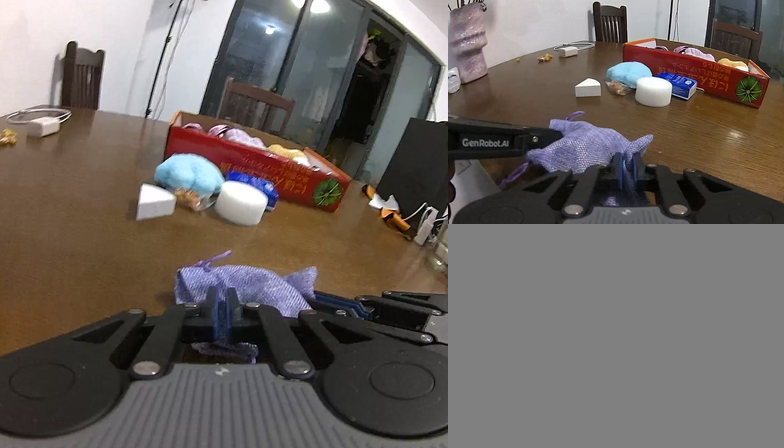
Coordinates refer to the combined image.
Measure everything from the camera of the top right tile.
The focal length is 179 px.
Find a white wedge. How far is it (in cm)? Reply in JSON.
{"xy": [588, 87], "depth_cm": 29.0}
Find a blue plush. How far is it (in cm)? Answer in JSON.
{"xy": [628, 73], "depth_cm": 32.4}
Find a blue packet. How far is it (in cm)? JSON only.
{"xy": [681, 84], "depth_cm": 30.1}
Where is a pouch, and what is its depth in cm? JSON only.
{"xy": [583, 146], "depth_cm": 13.0}
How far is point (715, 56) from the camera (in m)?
0.483
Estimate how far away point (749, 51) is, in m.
1.026
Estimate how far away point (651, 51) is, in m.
0.354
